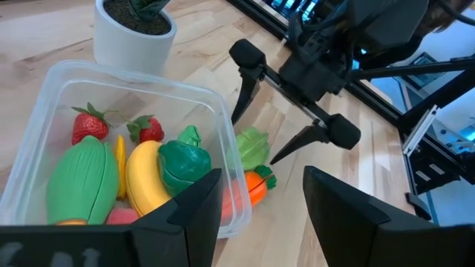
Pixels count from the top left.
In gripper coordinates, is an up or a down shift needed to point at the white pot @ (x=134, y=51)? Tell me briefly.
You'd move up.
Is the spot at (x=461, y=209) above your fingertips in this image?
No.
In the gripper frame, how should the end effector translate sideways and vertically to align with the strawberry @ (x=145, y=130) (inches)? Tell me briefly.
Move the gripper 4.4 inches left and 1.1 inches down.
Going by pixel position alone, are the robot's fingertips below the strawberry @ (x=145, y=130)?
Yes.
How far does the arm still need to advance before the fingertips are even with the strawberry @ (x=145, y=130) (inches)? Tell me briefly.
Around 5.7 inches forward.
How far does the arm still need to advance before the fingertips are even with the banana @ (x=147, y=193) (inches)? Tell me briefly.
Around 3.3 inches forward.
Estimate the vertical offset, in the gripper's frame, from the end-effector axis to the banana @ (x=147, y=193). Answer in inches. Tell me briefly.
Move 2.6 inches down.
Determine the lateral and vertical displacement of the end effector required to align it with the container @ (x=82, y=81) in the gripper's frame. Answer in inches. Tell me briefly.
Move 6.2 inches left and 1.1 inches up.
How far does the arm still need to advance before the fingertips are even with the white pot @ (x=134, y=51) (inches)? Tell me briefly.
Around 8.2 inches forward.
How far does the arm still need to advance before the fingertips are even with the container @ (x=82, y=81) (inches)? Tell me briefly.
Around 5.0 inches forward.
